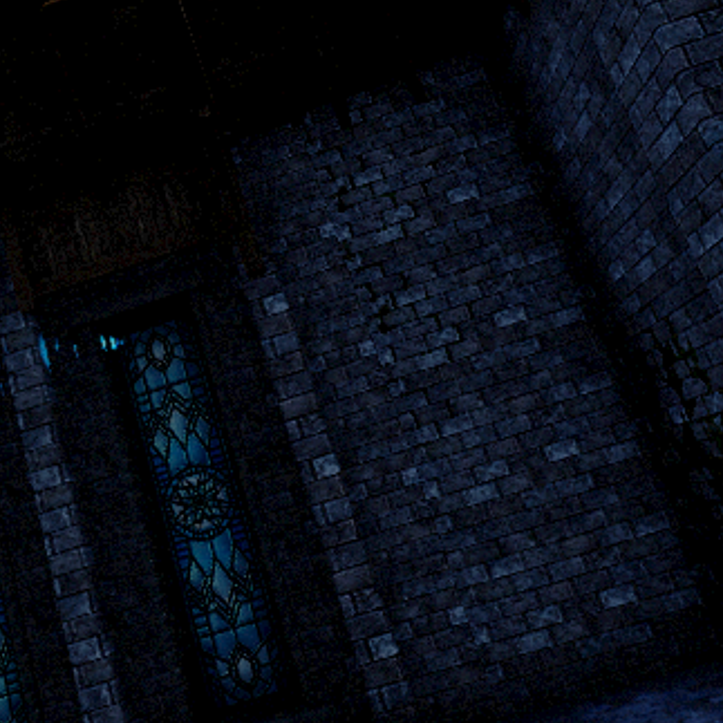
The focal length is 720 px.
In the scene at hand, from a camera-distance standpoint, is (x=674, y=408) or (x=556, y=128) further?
(x=556, y=128)

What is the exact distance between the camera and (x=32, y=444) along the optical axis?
783cm

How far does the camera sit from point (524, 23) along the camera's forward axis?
315 inches

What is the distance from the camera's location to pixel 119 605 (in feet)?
25.3

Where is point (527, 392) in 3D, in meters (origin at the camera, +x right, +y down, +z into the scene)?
(1.73, 0.36, 8.10)

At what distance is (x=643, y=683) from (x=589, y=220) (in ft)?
15.4

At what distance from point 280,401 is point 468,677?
3.46 metres

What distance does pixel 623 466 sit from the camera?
26.1 ft

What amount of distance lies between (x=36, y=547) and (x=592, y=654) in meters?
6.12

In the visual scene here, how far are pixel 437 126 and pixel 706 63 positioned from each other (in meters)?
3.88

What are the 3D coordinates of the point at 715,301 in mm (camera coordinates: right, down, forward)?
(2541, -429, 5699)

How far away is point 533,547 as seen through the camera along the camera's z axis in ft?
25.4

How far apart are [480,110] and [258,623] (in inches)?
256

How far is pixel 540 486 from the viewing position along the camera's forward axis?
789 cm

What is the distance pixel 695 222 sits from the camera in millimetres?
5631

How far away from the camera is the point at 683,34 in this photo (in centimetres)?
531

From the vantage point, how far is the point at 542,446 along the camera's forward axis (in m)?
7.98

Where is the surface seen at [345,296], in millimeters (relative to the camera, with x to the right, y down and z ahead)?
(-234, -731, 8316)

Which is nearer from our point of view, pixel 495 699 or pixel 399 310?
pixel 495 699

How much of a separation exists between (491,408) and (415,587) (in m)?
2.09

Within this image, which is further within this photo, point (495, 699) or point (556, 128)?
point (556, 128)
